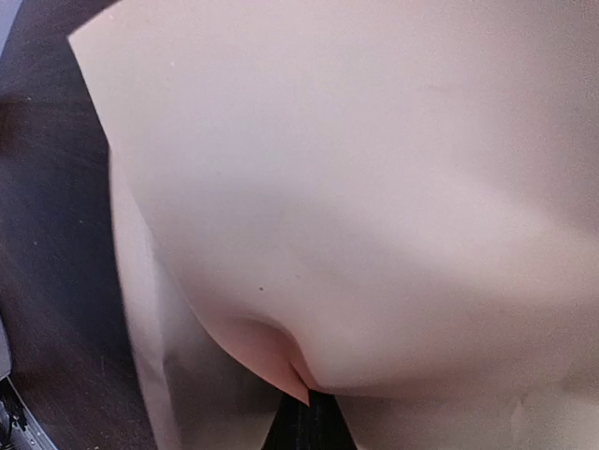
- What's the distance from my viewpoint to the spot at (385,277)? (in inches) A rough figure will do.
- Maybe 4 in.
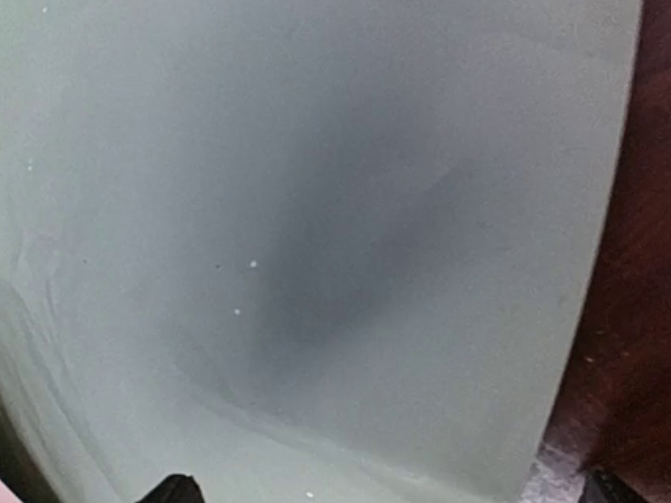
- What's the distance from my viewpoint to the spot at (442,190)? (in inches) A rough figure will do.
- Maybe 4 in.
